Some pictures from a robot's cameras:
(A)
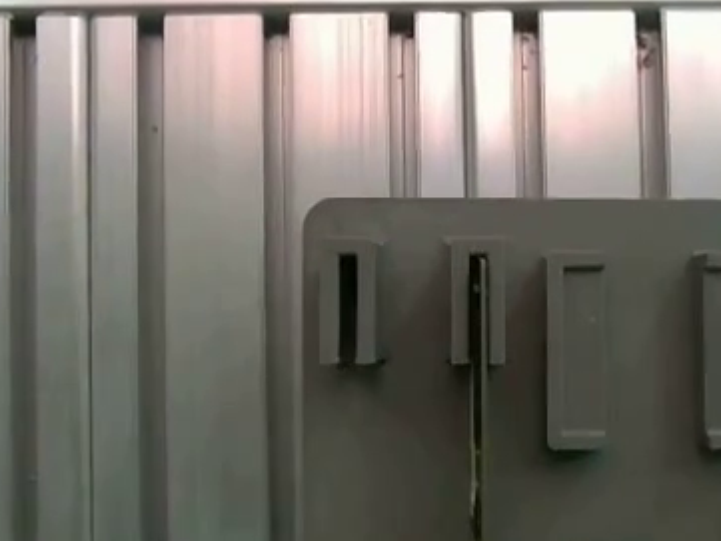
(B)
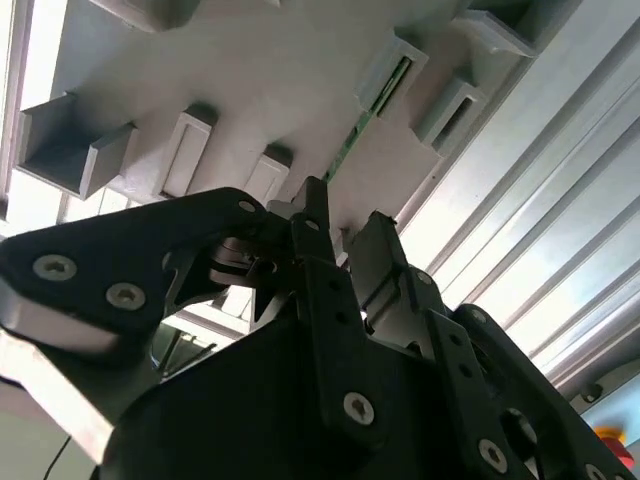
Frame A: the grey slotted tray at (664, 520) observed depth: 0.230 m.
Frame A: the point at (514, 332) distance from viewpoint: 0.236 m.
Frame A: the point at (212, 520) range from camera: 0.250 m.
